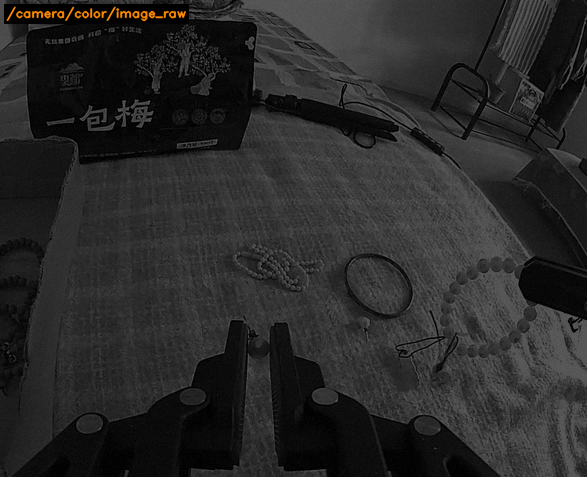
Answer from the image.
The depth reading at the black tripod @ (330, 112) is 47.7 centimetres.
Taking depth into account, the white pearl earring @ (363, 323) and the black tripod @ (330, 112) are 33.9 centimetres apart.
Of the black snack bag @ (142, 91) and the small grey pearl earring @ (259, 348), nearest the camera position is the small grey pearl earring.
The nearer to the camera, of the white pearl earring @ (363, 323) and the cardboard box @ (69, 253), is the cardboard box.
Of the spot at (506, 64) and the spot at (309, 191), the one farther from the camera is the spot at (506, 64).
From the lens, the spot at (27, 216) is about 22.3 centimetres away.
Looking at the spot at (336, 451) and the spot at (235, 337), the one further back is the spot at (235, 337).
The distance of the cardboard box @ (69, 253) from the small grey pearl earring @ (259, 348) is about 15.6 centimetres.
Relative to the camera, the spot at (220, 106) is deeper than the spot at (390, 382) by 9.7 centimetres.
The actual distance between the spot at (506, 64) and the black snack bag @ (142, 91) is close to 220.7 centimetres.
